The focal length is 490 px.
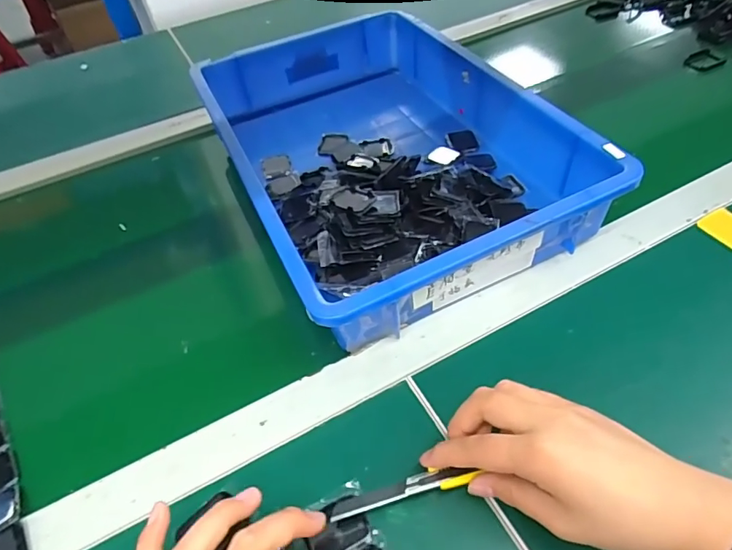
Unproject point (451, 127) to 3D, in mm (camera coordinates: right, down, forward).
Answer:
(106, -182, 603)

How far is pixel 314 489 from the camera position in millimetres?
327

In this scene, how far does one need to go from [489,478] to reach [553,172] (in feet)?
1.00

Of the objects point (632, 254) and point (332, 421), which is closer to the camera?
point (332, 421)

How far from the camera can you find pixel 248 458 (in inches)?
13.48

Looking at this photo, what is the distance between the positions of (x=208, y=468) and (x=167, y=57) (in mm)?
805

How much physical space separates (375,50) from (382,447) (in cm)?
54.7

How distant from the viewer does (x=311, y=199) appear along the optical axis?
18.81 inches

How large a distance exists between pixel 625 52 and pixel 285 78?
506 mm

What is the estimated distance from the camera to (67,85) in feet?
2.54

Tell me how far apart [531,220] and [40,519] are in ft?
1.31

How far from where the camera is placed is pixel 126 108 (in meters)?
0.73

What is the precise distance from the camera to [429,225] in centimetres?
45.3

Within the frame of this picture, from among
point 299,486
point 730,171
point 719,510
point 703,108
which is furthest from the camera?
point 703,108

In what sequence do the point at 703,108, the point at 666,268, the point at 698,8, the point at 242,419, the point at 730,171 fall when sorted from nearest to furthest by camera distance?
the point at 242,419, the point at 666,268, the point at 730,171, the point at 703,108, the point at 698,8

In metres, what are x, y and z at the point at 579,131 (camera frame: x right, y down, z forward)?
(0.189, -0.126, 0.429)

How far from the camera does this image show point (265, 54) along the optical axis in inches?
24.57

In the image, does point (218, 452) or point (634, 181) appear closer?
point (218, 452)

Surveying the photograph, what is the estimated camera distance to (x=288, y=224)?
47.0 cm

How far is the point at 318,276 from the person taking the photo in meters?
0.43

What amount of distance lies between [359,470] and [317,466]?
30mm

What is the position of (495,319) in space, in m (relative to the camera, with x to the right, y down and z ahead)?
(0.107, 0.037, 0.401)

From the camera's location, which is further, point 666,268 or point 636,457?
point 666,268
